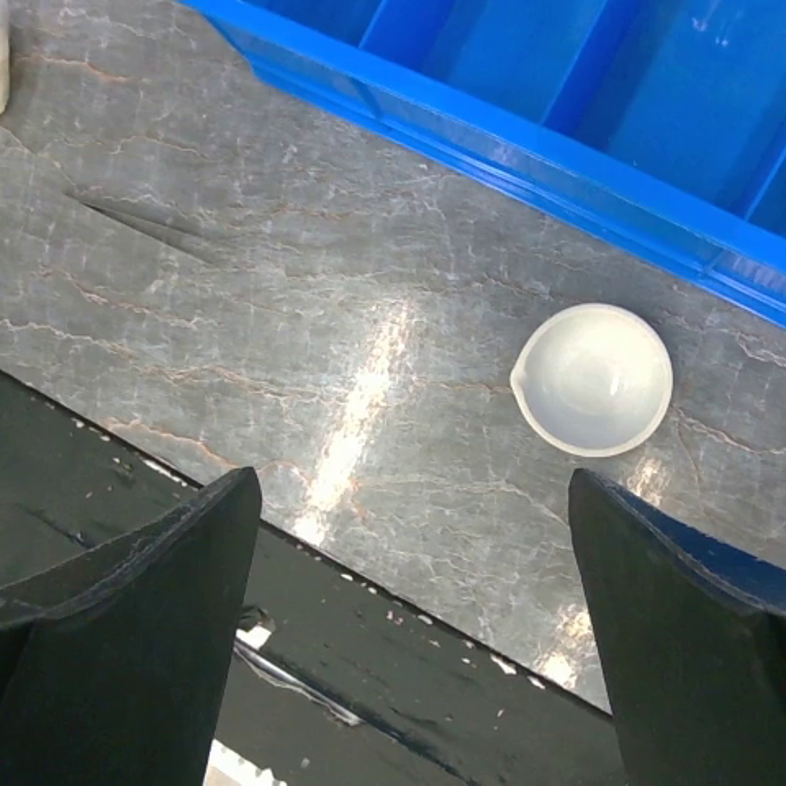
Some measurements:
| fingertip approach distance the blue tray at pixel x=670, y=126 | 0.19 metres |
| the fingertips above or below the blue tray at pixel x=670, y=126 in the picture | Below |
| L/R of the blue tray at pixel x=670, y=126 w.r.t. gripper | Right |
